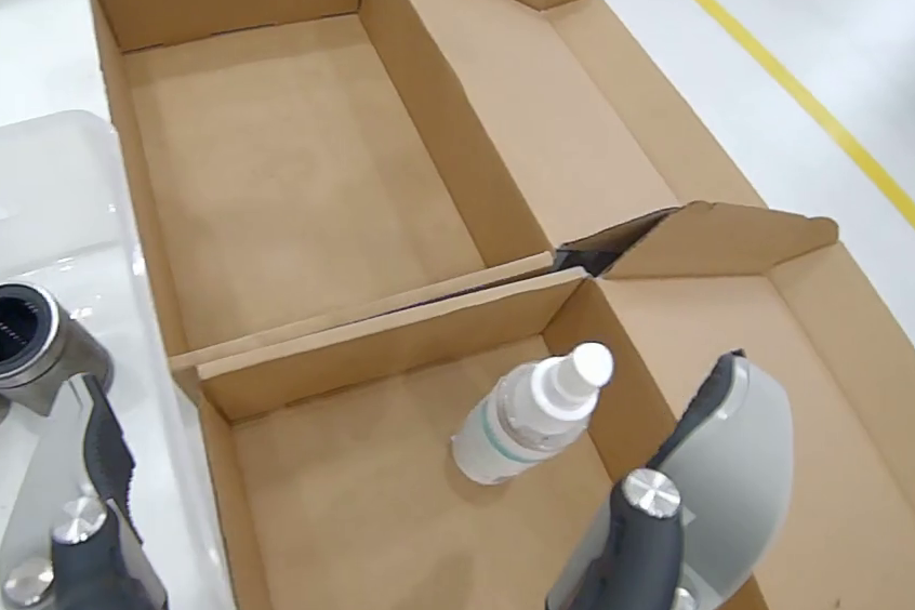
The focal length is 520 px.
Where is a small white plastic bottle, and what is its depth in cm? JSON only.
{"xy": [535, 425], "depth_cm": 20.3}
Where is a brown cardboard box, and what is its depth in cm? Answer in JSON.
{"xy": [847, 438], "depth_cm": 32.4}
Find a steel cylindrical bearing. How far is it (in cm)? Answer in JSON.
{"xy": [3, 330], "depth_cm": 25.5}
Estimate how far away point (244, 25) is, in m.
0.42
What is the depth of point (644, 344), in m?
0.27
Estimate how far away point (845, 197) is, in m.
1.33
